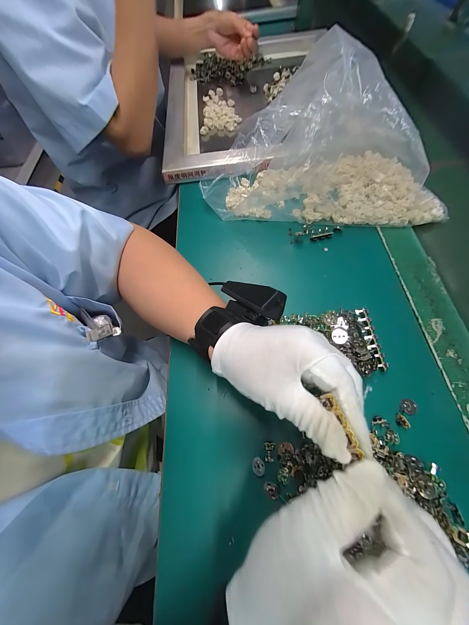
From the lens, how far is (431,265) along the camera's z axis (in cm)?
30.7

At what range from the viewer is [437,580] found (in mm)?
93

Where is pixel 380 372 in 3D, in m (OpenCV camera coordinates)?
(0.164, 0.067, 0.256)

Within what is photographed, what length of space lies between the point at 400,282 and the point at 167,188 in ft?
1.74

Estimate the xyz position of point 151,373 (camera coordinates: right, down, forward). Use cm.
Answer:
(-11.8, 8.7, 32.3)

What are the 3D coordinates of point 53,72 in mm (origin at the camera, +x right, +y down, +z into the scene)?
(-238, -316, 300)

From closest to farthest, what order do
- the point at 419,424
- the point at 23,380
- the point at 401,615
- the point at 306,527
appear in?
1. the point at 401,615
2. the point at 306,527
3. the point at 23,380
4. the point at 419,424

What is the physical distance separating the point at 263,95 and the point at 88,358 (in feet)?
2.19

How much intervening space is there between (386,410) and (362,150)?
1.376 ft

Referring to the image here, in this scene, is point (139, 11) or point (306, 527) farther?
point (139, 11)

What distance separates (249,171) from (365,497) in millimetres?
432

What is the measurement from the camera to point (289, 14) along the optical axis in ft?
2.40

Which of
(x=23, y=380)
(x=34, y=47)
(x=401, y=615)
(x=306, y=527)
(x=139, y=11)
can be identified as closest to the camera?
(x=401, y=615)

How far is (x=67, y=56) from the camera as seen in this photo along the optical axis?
30.1 cm

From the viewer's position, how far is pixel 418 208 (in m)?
0.34

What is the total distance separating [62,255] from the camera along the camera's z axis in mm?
210

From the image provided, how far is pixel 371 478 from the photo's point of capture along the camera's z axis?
118 millimetres

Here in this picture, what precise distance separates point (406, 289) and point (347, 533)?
28.5cm

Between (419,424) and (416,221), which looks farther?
(416,221)

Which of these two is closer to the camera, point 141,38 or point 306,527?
point 306,527

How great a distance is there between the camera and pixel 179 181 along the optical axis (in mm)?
411

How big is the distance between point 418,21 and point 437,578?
120.1 cm

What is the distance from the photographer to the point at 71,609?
155 mm
